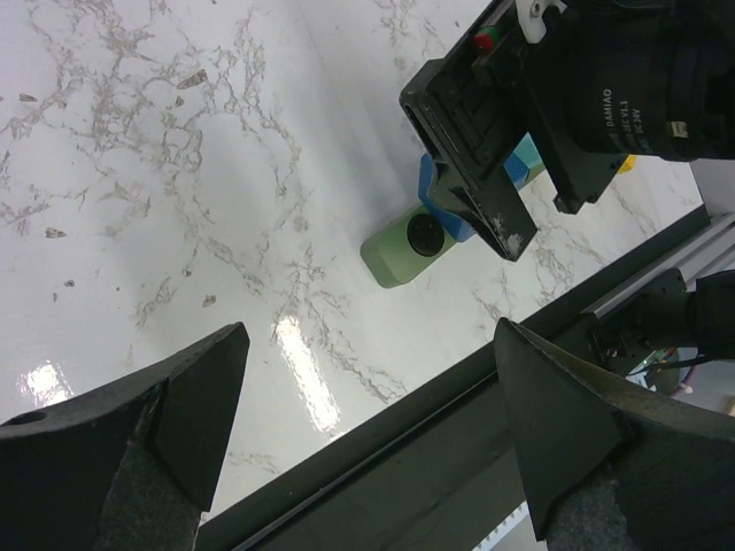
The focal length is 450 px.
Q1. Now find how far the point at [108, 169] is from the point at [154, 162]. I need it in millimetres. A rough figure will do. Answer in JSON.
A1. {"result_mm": 30}

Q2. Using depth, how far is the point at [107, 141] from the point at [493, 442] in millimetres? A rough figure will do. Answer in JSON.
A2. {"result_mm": 401}

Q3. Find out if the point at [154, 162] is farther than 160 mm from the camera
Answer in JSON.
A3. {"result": true}

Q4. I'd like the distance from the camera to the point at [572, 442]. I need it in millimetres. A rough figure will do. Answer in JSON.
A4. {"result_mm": 92}

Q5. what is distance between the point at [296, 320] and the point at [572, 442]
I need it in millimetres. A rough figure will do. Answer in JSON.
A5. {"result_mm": 279}

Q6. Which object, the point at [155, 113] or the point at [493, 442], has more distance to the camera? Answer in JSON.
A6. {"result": "point at [493, 442]"}

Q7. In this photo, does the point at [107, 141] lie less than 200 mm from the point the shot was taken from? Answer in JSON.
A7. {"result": false}

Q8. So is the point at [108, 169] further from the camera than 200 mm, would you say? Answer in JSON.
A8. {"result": true}

